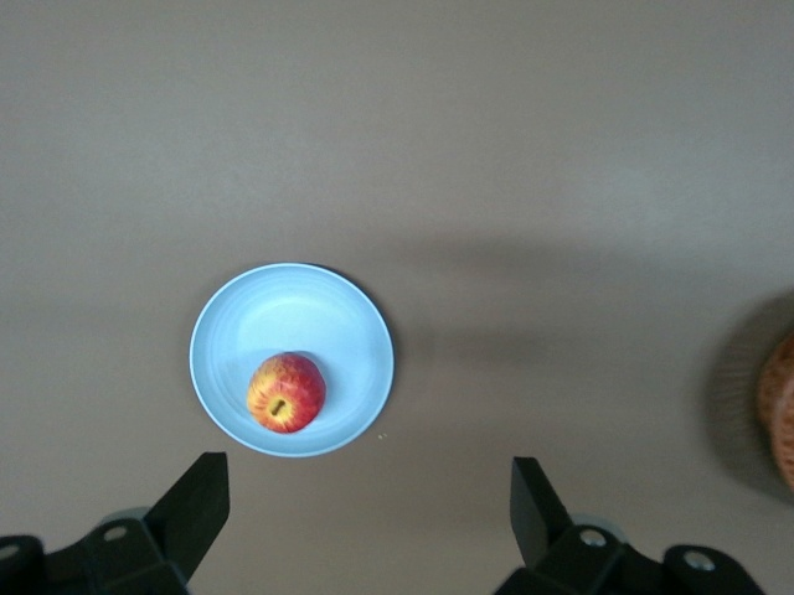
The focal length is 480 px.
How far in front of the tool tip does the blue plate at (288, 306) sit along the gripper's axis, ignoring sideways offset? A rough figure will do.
32 cm
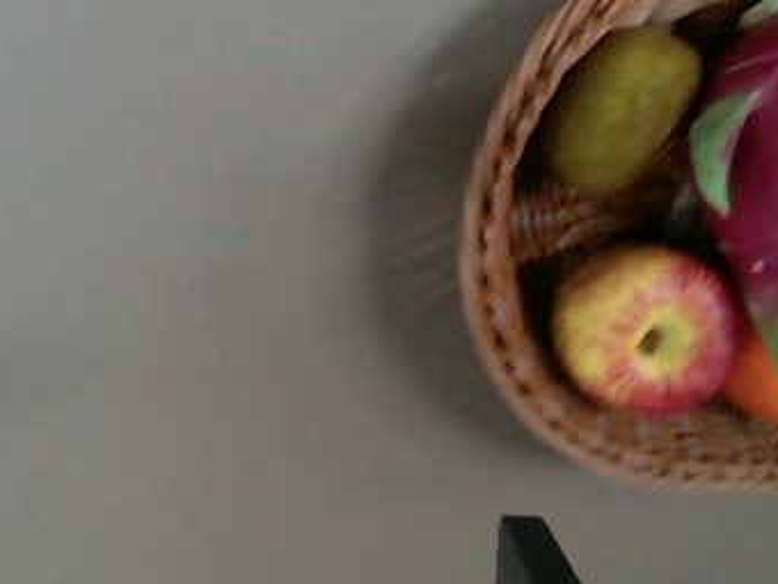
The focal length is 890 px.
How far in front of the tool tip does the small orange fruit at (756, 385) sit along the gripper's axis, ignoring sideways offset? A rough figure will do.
20 cm
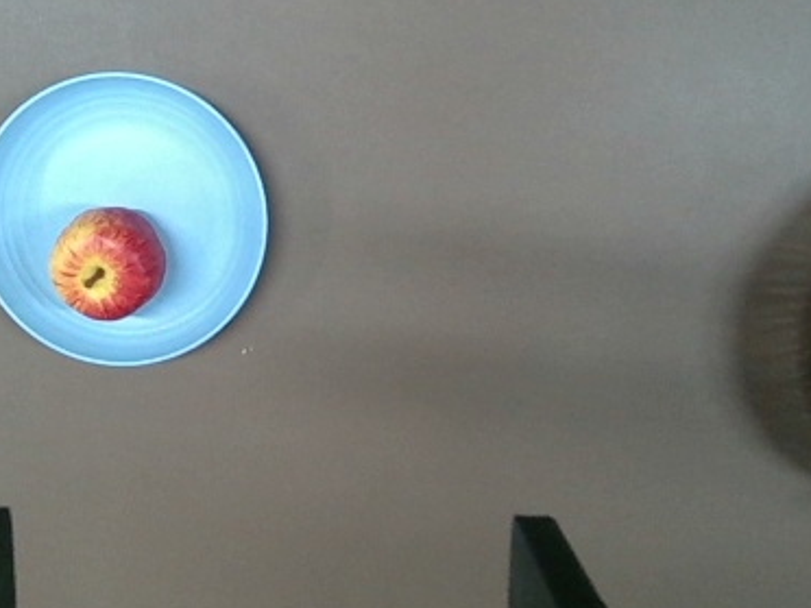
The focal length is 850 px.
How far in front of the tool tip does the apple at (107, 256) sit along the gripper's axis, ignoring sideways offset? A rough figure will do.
37 cm
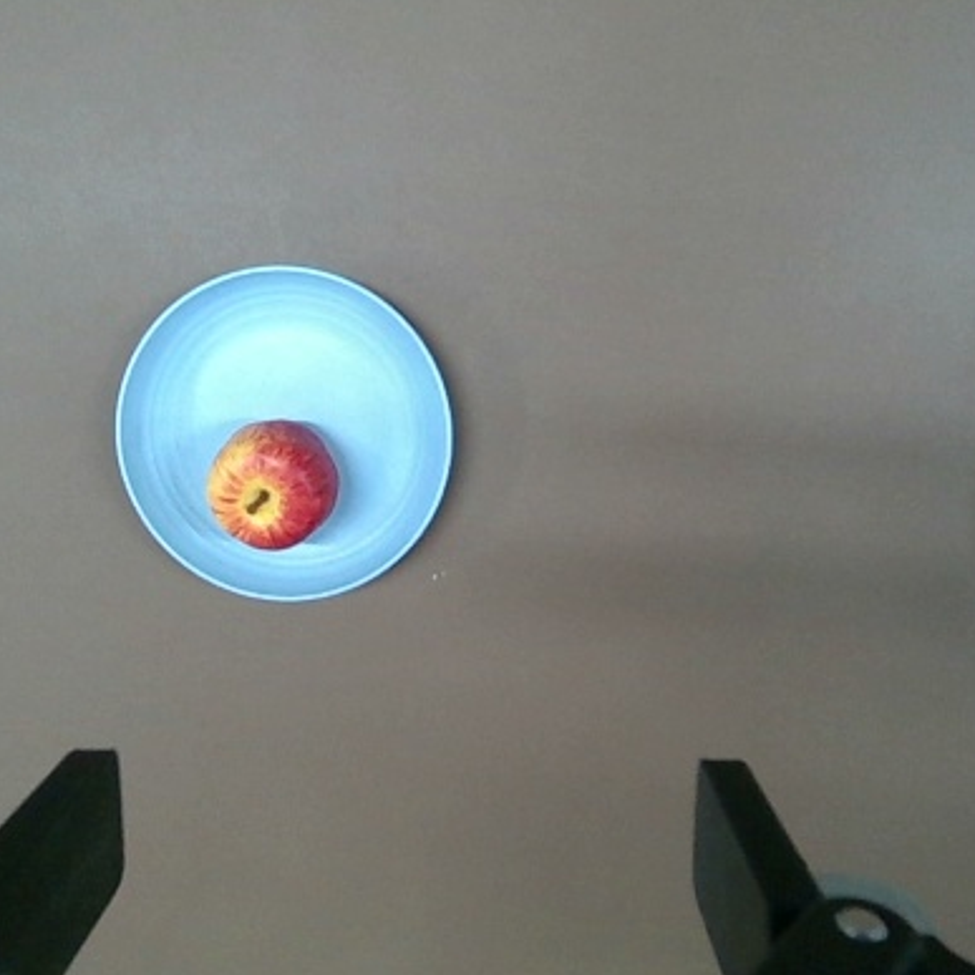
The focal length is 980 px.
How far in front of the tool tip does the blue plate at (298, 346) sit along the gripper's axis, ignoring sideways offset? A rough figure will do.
43 cm
